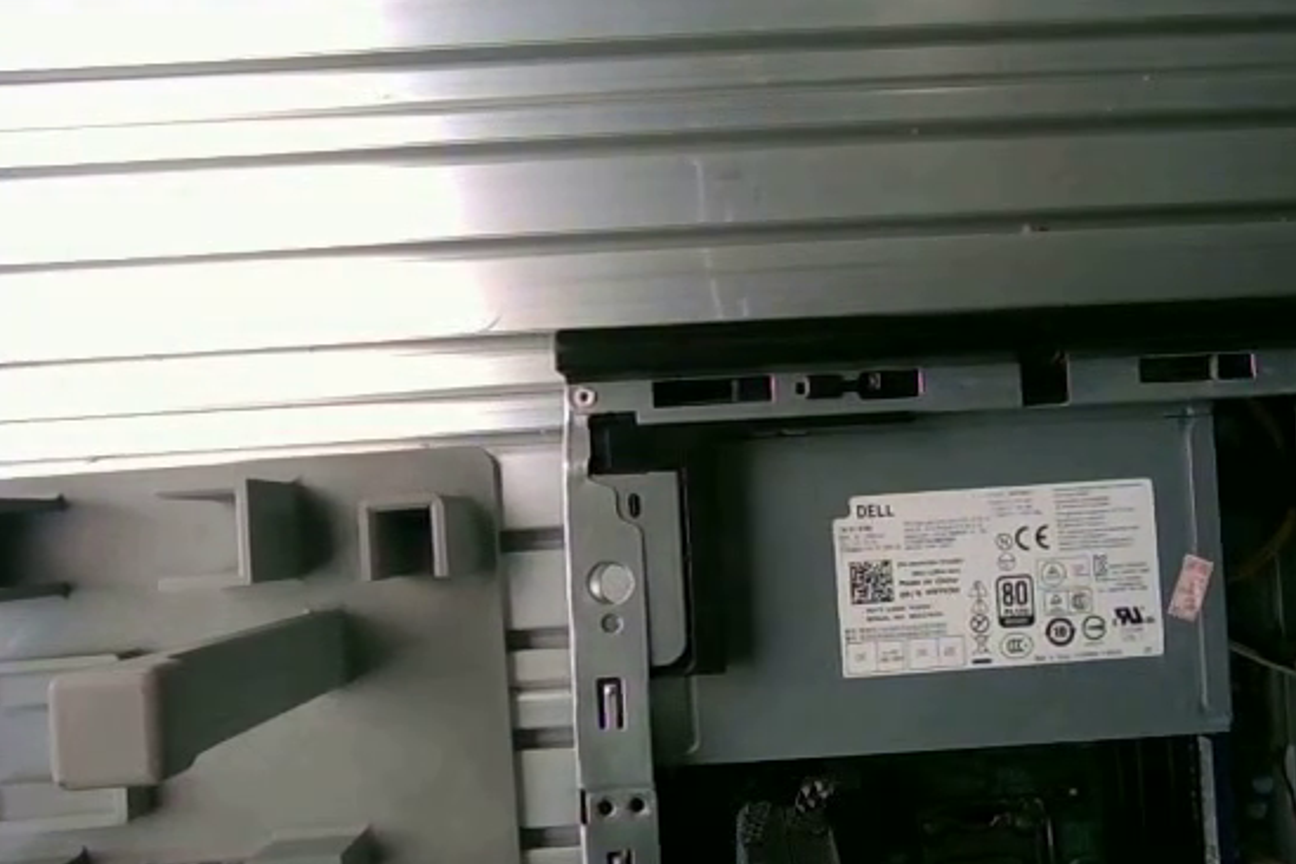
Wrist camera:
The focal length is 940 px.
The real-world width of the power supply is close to 8.1 cm.
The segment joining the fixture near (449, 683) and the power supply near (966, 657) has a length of 22.5 cm.
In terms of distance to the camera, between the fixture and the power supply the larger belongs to the fixture.
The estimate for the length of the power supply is 13.6 cm.
